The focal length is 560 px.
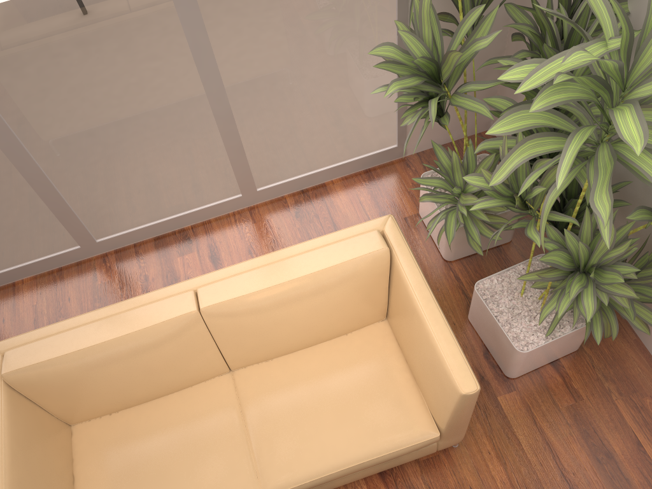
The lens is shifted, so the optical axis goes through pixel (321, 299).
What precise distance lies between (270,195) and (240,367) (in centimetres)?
138

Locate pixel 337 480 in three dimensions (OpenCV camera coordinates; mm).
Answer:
(64, 766, 2373)

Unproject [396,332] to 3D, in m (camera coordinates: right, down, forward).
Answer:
(0.33, 0.15, 2.51)

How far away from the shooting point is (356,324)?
99.4 inches

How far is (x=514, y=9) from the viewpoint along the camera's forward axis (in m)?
2.38

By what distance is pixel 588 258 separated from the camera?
73.6 inches

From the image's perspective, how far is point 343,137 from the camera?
333cm

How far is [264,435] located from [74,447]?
33.3 inches

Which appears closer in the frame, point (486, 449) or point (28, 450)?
point (28, 450)

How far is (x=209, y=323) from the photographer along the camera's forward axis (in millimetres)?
2273

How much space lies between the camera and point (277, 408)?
2.41m

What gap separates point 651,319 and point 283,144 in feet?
6.79

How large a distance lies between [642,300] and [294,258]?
1479mm

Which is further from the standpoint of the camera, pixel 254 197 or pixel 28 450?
pixel 254 197

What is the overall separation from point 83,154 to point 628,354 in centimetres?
293

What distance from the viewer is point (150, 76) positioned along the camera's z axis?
2.65 meters

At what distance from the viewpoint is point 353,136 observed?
3348mm

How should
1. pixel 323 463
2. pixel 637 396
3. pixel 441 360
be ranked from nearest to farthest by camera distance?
1. pixel 441 360
2. pixel 323 463
3. pixel 637 396

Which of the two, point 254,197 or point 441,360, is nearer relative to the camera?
point 441,360

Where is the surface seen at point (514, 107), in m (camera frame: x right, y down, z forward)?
(0.51, -0.50, 1.48)

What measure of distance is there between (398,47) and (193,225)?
1.93 m

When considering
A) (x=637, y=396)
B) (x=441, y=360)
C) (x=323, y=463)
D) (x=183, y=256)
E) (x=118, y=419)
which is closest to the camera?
(x=441, y=360)

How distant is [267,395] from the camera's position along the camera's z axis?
2.46m
